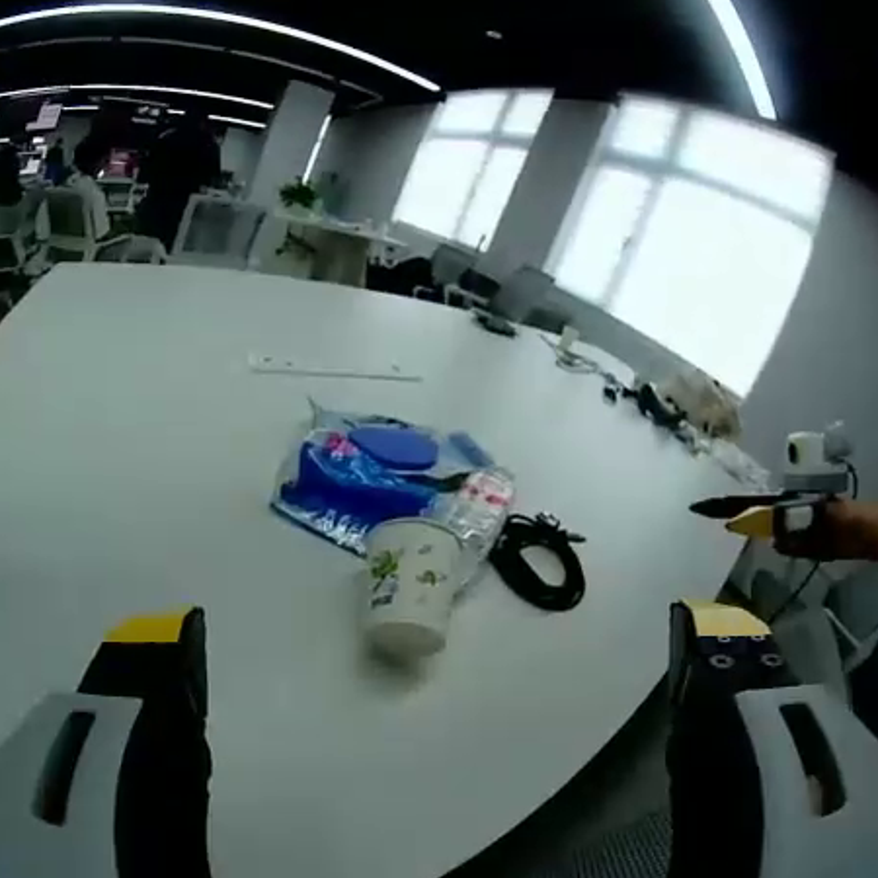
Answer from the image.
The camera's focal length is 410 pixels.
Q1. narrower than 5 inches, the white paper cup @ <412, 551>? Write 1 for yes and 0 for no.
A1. 1

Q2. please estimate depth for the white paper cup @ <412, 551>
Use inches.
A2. 10.7 inches.

